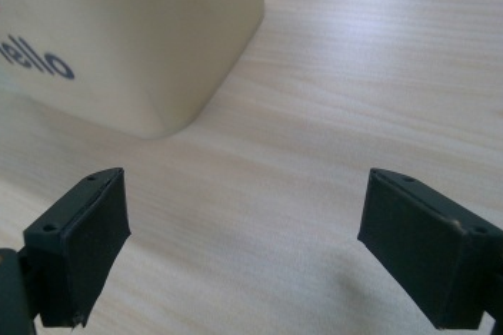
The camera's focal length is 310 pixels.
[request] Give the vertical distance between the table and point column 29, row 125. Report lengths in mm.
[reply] 0 millimetres
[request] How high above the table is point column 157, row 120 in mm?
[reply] 16 millimetres
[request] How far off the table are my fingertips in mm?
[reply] 33 millimetres
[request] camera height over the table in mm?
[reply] 131 millimetres
